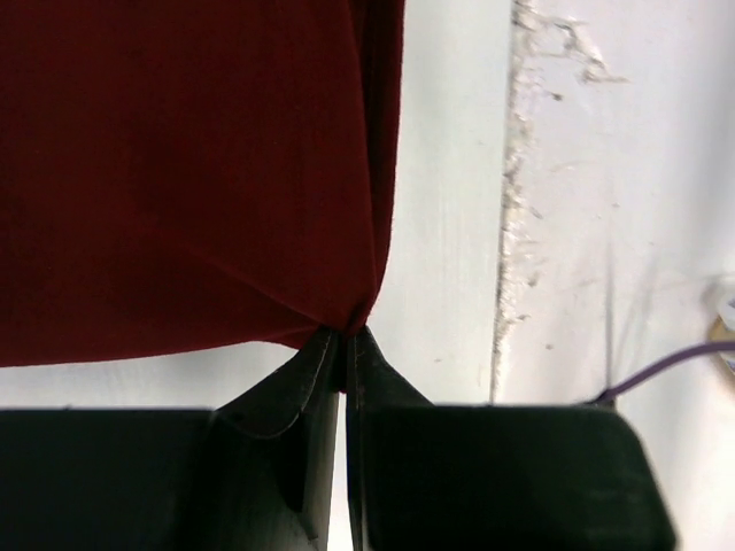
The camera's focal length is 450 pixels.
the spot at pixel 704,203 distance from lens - 0.336 metres
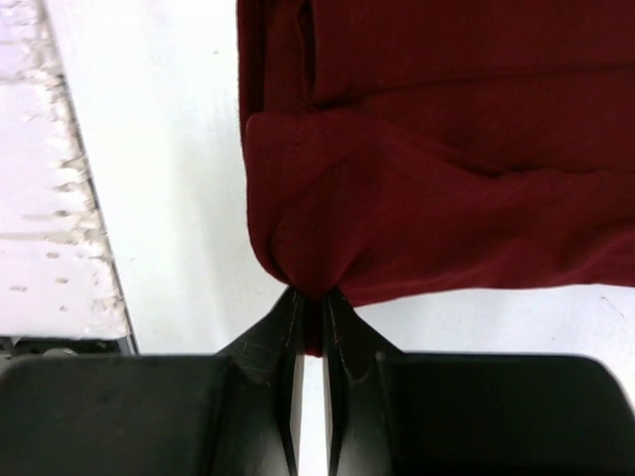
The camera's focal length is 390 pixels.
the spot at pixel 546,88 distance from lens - 0.165 metres
